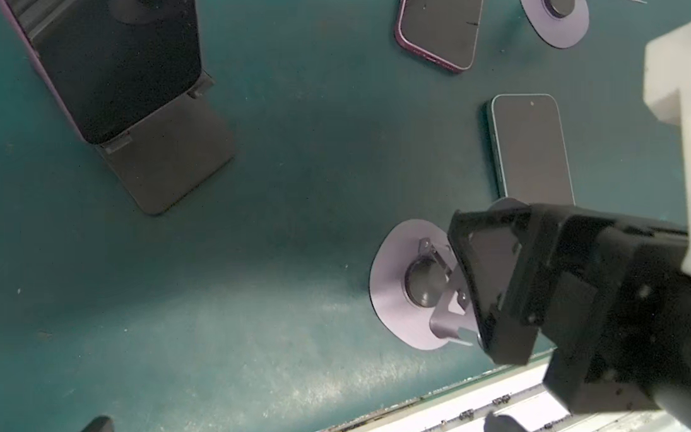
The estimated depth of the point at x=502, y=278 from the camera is 217 millimetres.
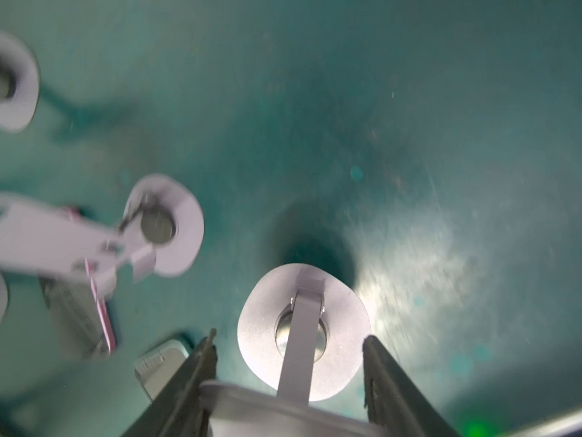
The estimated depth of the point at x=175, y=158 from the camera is 215 millimetres.
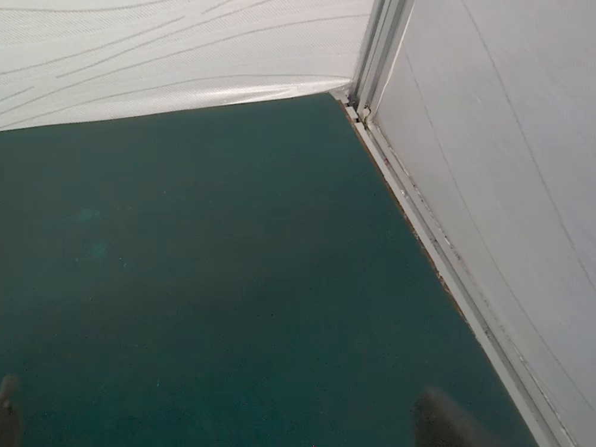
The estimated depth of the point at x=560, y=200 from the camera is 349 millimetres.
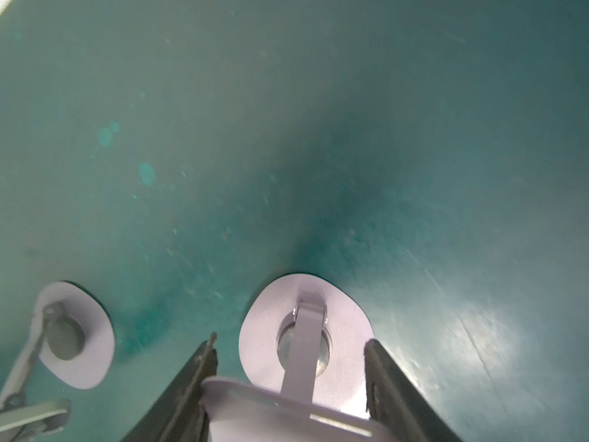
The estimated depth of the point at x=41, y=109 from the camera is 190 millimetres.
